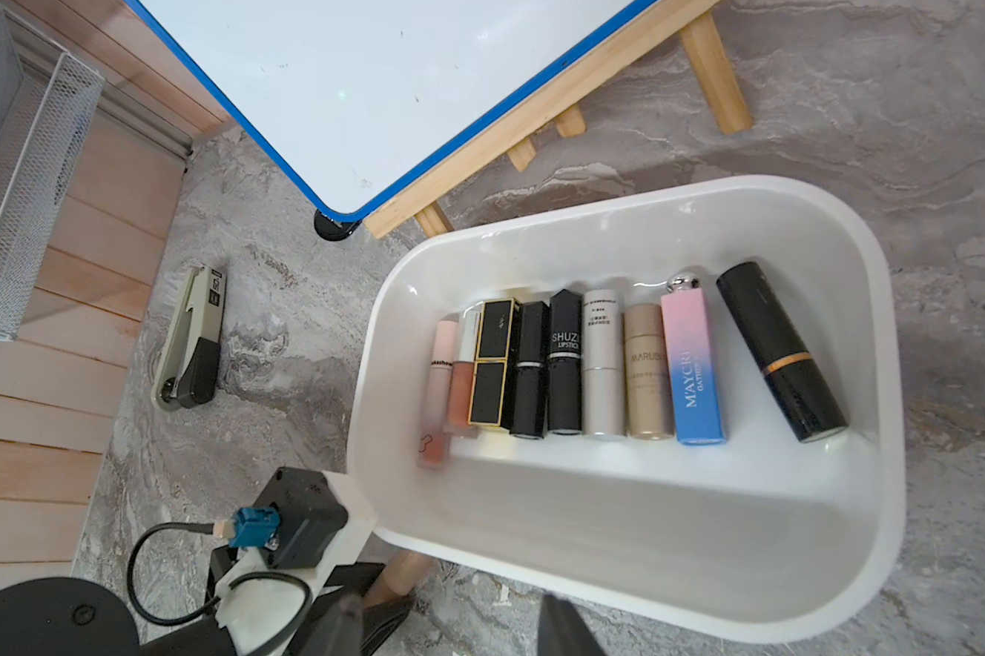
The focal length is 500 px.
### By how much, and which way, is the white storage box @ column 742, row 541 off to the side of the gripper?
Best guess: 12.2cm to the right.

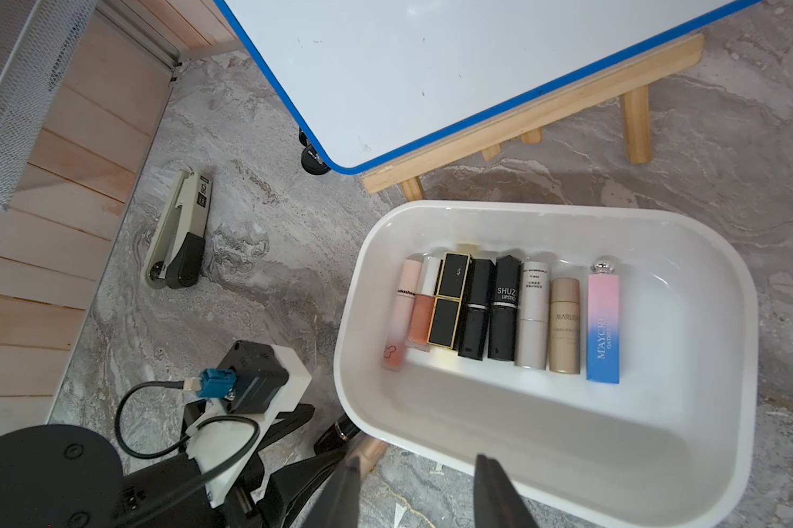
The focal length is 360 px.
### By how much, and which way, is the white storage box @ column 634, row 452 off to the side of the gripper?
Best guess: 13.2cm to the right.

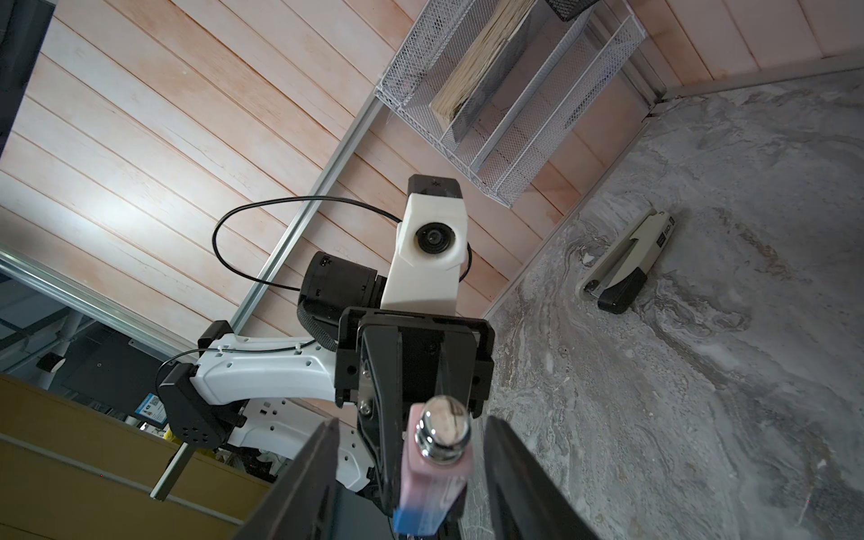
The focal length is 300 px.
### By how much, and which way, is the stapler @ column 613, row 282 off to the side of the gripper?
Best guess: 26.2cm to the right.

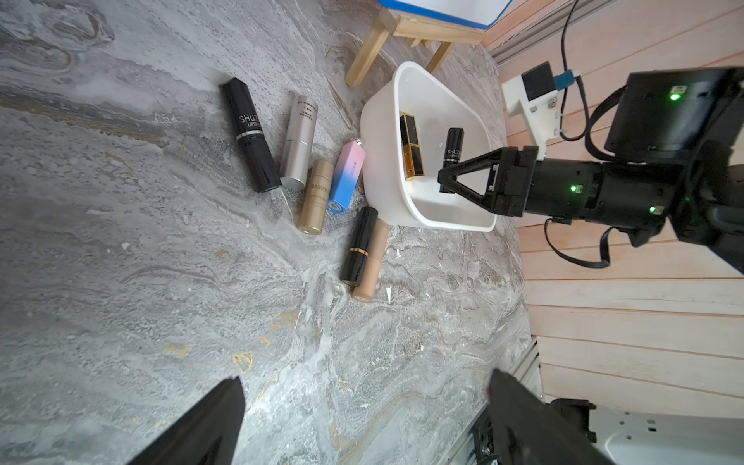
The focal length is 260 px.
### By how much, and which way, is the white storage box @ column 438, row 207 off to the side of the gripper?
Best guess: 11.0cm to the right.

